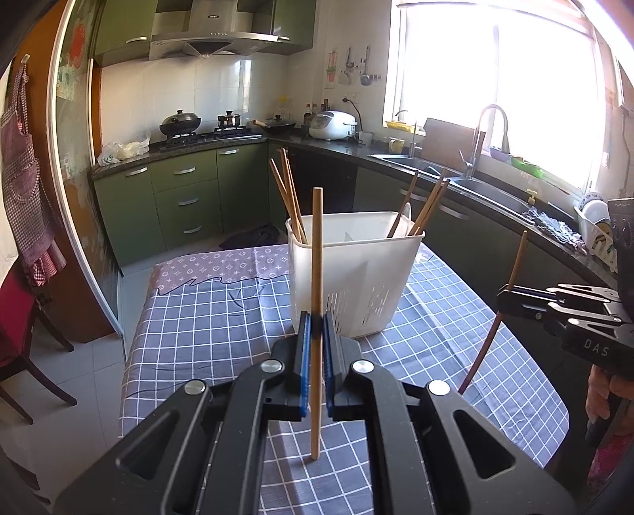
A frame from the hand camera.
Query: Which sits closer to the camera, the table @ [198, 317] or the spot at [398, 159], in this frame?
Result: the table @ [198, 317]
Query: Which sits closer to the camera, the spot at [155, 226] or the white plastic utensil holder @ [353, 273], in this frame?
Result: the white plastic utensil holder @ [353, 273]
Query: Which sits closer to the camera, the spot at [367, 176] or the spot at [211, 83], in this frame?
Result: the spot at [367, 176]
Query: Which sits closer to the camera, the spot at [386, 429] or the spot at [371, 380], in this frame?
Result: the spot at [386, 429]
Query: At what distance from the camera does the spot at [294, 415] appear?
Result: 2.7 in
